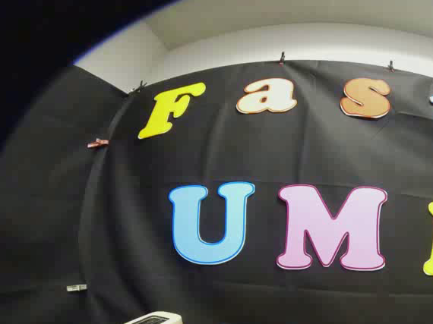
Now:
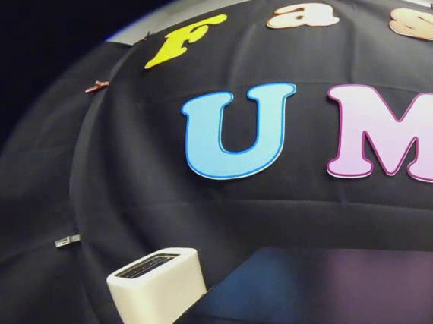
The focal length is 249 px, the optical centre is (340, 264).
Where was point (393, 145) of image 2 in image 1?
[328, 241]
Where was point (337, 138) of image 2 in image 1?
[285, 236]
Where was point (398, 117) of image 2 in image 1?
[333, 214]
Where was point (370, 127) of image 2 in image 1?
[310, 226]
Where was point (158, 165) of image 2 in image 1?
[153, 243]
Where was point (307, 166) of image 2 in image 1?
[263, 257]
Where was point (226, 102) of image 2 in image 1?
[202, 196]
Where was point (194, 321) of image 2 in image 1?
out of view
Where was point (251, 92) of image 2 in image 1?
[220, 190]
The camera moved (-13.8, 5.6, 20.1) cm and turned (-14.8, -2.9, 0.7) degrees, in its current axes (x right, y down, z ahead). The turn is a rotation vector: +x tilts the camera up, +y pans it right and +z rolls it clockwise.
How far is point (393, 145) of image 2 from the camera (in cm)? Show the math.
Same point in image 1: (328, 241)
Lens distortion: too large to triangulate
Depth by eye ≈ 56.5 cm
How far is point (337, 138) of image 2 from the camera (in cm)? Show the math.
Same point in image 1: (285, 236)
Lens distortion: too large to triangulate
Depth by eye ≈ 55.2 cm
